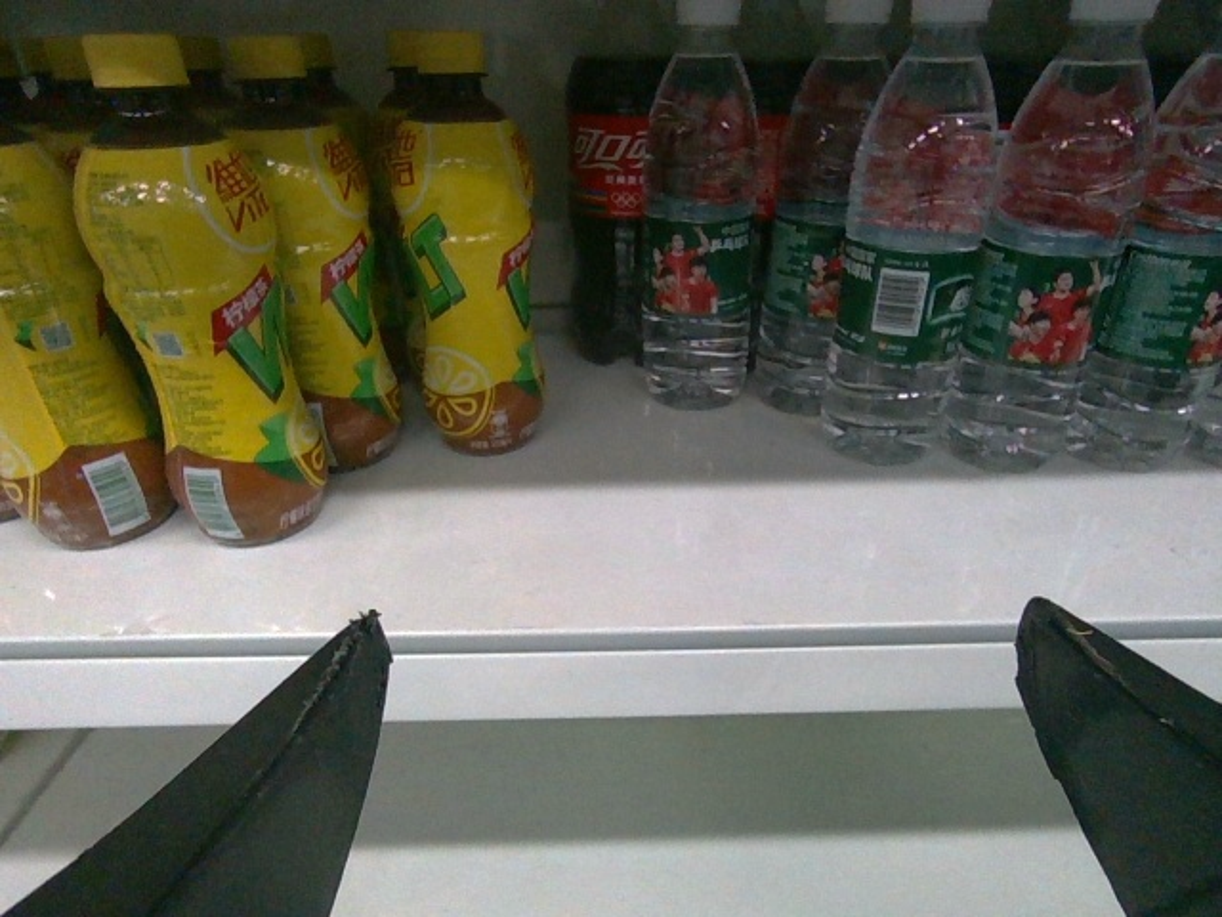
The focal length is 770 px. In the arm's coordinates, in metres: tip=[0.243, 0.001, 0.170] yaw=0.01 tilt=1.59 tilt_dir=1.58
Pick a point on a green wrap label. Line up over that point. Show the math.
Green wrap label: pixel (902, 297)
Spot straight below the gripper: below the image
Offset right in the image: about 0.122 m
Offset up in the image: about 0.285 m
Image right, in the arm's axes = (cos(yaw), sin(yaw)) = (cos(0.01), sin(0.01)) = (1.000, 0.010)
Image up, in the arm's axes = (-sin(yaw), cos(yaw)) = (-0.010, 1.000)
Move = offset right * image right + offset up * image up = 0.122 * (1.000, 0.010) + 0.285 * (-0.010, 1.000) = (0.119, 0.286) m
New position = tip + move = (0.243, 0.001) + (0.119, 0.286) = (0.362, 0.287) m
Length of the move = sqrt(0.119^2 + 0.286^2) = 0.310 m
Already lined up (within 0.02 m)? 0.310 >= 0.02, so no
